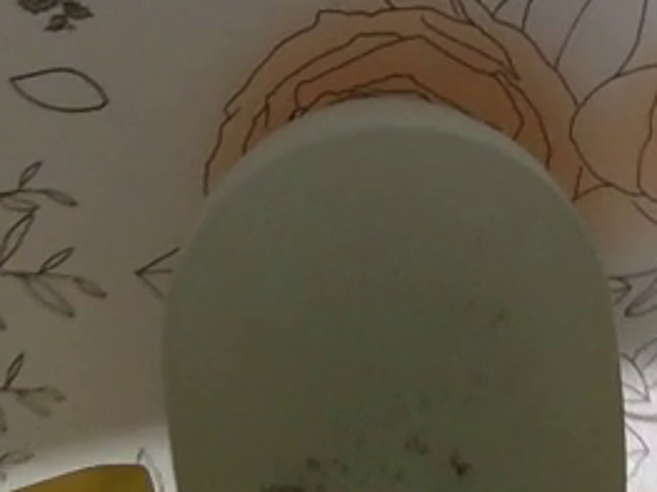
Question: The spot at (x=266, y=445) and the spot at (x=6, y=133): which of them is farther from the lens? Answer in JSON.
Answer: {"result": "spot at (x=6, y=133)"}

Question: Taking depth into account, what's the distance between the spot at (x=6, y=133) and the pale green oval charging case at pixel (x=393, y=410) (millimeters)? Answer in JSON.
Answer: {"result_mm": 52}

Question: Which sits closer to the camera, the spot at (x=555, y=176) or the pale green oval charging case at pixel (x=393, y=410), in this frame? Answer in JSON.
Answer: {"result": "pale green oval charging case at pixel (x=393, y=410)"}

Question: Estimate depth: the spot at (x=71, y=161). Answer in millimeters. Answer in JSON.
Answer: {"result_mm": 106}

